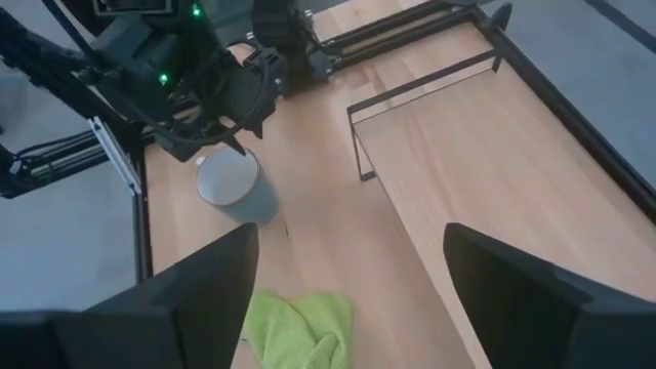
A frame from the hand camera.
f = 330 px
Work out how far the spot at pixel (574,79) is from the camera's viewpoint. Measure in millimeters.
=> ~1630 millimeters
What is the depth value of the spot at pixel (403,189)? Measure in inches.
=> ~15.1 inches
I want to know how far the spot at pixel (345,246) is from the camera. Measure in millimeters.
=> ~517 millimeters
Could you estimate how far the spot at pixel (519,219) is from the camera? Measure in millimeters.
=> ~342 millimeters
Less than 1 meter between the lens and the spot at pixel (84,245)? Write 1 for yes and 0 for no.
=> 0
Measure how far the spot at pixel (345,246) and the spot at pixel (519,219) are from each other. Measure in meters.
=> ~0.250 meters
